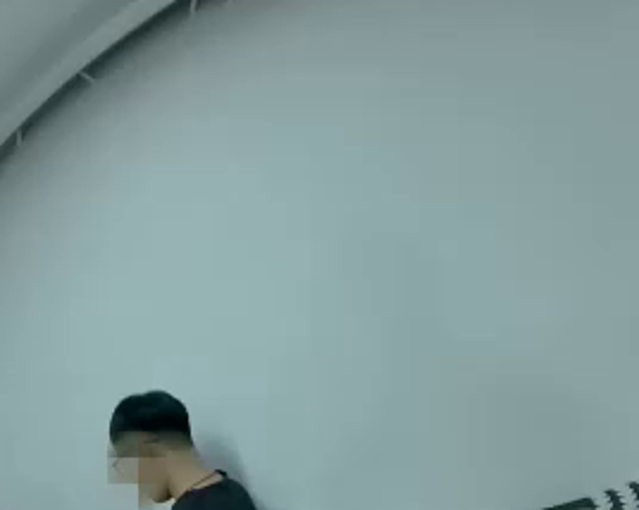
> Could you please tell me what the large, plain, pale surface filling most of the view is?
It is a wall.
> Camera-to-point x=392, y=389 range? Use a full sentence.
Point x=392, y=389 has a depth from the camera of 34.6 in.
> What distance is there between point x=354, y=103 and the white wall at x=461, y=225? Use a full sentence.
Taking depth into account, point x=354, y=103 and the white wall at x=461, y=225 are 20.8 in apart.
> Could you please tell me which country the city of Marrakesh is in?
Marrakesh is in Morocco.
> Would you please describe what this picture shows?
A person with short dark hair and a dark top is at the lower left in front of a large, plain pale wall, with a curved edge at the upper left and part of a dark, jagged object at the lower right.
> How far away from the viewer does the white wall at x=461, y=225 sit? Use a full sentence.
The camera is separated from the white wall at x=461, y=225 by 38.2 in.
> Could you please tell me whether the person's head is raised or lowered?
The person's head is lowered.
